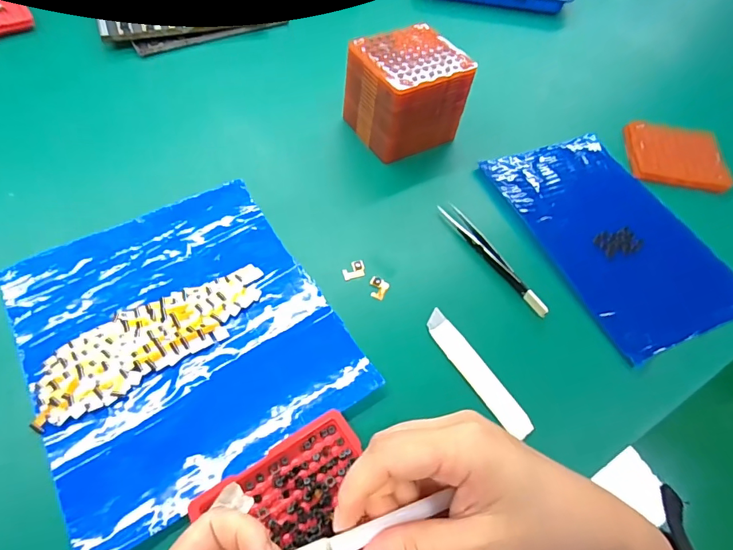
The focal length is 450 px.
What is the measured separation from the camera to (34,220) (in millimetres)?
374

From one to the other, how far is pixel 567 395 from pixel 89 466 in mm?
313

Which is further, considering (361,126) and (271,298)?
(361,126)

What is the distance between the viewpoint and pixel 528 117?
52.9 centimetres

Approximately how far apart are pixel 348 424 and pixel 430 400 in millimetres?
59

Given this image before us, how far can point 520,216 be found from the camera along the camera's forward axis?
15.89 inches

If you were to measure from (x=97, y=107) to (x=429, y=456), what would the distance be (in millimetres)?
486

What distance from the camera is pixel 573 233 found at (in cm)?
40.1

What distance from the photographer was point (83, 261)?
0.351 metres

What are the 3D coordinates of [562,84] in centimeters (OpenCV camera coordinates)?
(23.5, -22.9, 54.5)

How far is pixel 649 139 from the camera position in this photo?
18.51 inches

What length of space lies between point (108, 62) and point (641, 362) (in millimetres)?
585

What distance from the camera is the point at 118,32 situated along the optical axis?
499mm

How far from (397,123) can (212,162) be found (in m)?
0.174

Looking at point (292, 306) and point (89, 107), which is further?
point (89, 107)

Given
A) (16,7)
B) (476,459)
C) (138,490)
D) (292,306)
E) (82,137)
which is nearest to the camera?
(476,459)

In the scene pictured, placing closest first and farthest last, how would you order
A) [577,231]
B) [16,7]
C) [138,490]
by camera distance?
1. [138,490]
2. [577,231]
3. [16,7]

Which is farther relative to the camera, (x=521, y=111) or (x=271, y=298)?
(x=521, y=111)

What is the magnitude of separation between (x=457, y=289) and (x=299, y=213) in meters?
0.146

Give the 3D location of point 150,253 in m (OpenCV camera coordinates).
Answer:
(-0.169, -0.017, 0.356)

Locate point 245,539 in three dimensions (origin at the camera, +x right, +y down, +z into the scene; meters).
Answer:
(-0.051, 0.112, 0.192)

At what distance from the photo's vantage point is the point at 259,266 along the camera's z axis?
0.354 m

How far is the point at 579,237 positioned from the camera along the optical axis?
1.311ft
